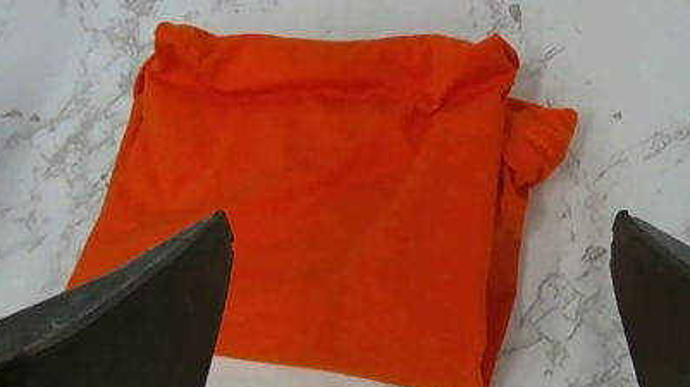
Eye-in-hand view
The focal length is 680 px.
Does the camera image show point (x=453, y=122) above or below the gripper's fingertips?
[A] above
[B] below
A
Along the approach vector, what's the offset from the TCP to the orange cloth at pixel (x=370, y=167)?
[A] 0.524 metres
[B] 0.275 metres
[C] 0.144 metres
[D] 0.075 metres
C
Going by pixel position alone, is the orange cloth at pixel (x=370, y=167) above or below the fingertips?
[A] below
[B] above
B
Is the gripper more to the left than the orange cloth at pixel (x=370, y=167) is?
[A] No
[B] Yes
A
